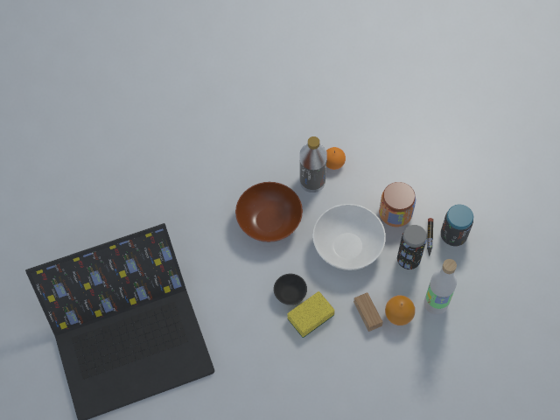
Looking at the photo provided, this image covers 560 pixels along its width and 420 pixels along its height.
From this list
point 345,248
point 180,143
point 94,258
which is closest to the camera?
point 94,258

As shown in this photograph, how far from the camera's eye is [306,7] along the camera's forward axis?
2670 millimetres

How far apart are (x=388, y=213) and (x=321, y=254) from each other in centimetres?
19.7

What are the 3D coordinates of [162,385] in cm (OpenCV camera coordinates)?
(-27.8, 41.4, 213.7)

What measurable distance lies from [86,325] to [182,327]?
0.236 metres

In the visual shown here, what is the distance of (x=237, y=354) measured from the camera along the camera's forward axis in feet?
7.154

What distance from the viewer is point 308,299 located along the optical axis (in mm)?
2207

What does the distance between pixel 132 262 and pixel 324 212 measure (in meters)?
0.521

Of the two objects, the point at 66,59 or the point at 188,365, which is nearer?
the point at 188,365

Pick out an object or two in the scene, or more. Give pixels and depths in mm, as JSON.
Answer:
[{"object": "laptop", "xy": [122, 321], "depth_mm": 2212}, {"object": "bowl", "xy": [290, 289], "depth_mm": 2252}]

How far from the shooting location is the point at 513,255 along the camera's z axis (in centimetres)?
228.8

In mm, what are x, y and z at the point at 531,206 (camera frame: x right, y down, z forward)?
(653, -8, 2351)

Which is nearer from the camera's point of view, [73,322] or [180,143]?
[73,322]

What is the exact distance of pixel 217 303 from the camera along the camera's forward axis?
2.243 meters

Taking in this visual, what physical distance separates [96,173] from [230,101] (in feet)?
1.380

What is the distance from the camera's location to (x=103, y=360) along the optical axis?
2.166 metres

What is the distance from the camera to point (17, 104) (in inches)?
99.58

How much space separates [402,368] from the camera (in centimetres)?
215.7
